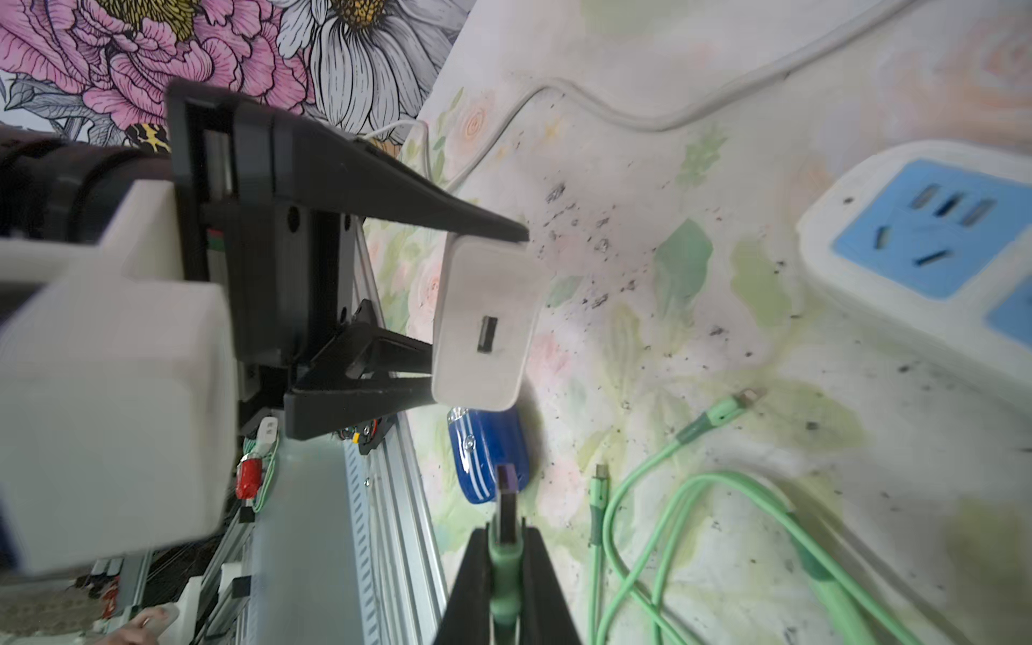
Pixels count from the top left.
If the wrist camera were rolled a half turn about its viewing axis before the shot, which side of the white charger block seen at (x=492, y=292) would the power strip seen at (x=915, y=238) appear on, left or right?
left

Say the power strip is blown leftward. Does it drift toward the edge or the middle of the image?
the middle

